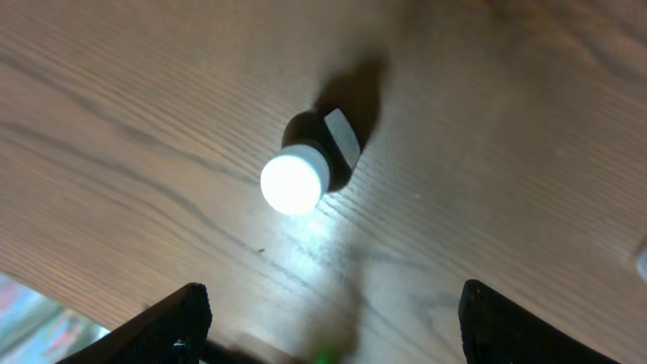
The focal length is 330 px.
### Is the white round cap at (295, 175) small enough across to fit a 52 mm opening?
Yes.

